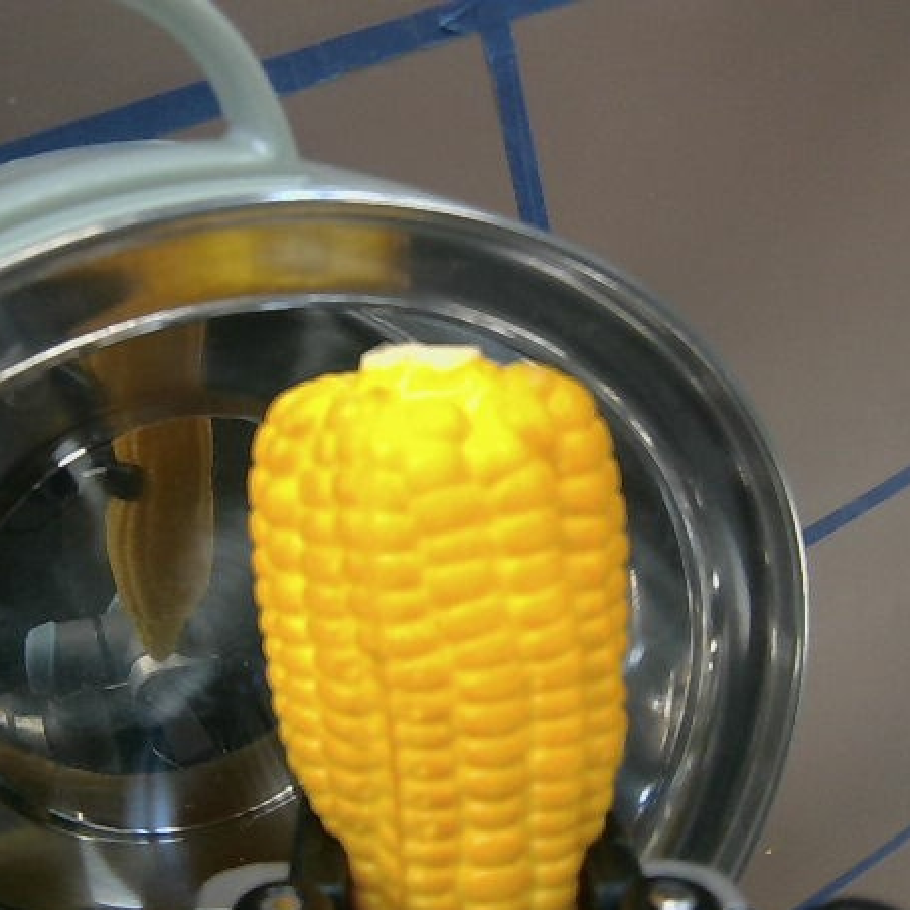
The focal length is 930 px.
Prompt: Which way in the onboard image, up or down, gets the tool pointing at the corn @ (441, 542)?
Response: Up.

